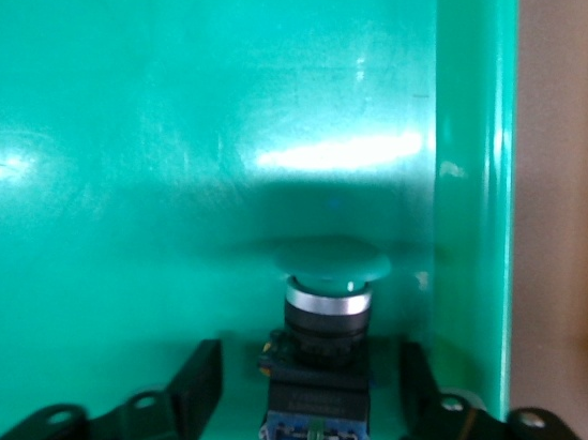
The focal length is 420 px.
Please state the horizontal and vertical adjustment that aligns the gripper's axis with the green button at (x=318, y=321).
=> 0.1 inches to the right and 1.1 inches up
